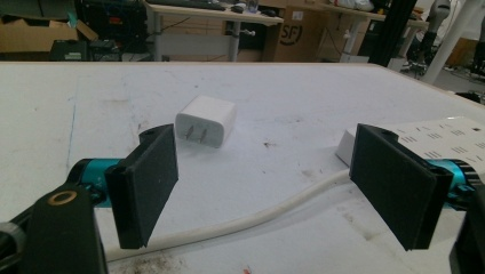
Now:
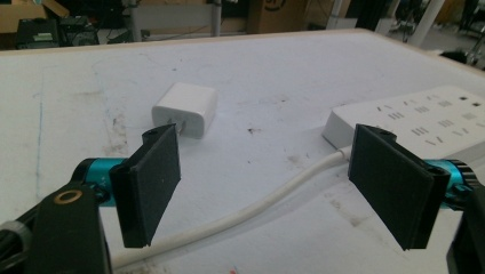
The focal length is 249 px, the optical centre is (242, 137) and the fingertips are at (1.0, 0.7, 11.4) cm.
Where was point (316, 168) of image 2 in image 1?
[328, 182]
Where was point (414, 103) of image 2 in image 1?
[427, 129]
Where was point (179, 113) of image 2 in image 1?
[200, 121]
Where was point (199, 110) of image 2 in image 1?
[220, 119]
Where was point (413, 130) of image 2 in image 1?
[426, 153]
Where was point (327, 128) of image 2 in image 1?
[340, 147]
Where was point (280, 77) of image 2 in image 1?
[296, 99]
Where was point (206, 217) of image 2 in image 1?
[221, 217]
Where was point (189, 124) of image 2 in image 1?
[210, 133]
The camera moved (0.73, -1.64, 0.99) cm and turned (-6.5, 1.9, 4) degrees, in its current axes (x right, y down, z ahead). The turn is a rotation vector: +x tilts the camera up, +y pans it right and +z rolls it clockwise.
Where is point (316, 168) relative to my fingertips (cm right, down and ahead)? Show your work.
In image 1: (328, 182)
Lens distortion: small
Corrected for the turn = (328, 182) rotated by (6.5, -1.9, -4) degrees = (320, 147)
Parallax in y = 147 − 168 = -21 px
Pixels from centre = 147 − 137 = 10 px
Depth = (focal length × move down − pixels from centre × move ahead) / parallax = (249 × (-1.64) − 10 × 0.99) / (-21) = (-408.36 − 9.9) / (-21) = -418.26 / (-21) = 19.9 cm
Right of the camera = (x − centre x) × depth / focal length = (316 − 242) × 19.9 / 249 = 5.9 cm
Down from the camera = (y − centre y) × depth / focal length = (168 − 137) × 19.9 / 249 = 2.5 cm
Offset = (right, down, depth) − fingertips = (5.9, 2.5, 19.9) − (1.0, 0.7, 11.4) = (4.9, 1.8, 8.5) cm
Between the fingers? no
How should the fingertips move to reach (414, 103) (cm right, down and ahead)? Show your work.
In image 1: (427, 129)
Lens distortion: small
Corrected for the turn = (427, 129) rotated by (6.5, -1.9, -4) degrees = (415, 89)
Parallax in y = 89 − 103 = -14 px
Pixels from centre = 89 − 137 = -48 px
Depth = (focal length × move down − pixels from centre × move ahead) / parallax = (249 × (-1.64) − (-48) × 0.99) / (-14) = (-408.36 − (-47.52)) / (-14) = -360.84 / (-14) = 25.8 cm
Right of the camera = (x − centre x) × depth / focal length = (414 − 242) × 25.8 / 249 = 17.8 cm
Down from the camera = (y − centre y) × depth / focal length = (103 − 137) × 25.8 / 249 = -3.5 cm
Offset = (right, down, depth) − fingertips = (17.8, -3.5, 25.8) − (1.0, 0.7, 11.4) = (16.8, -4.2, 14.4) cm
Between the fingers? no
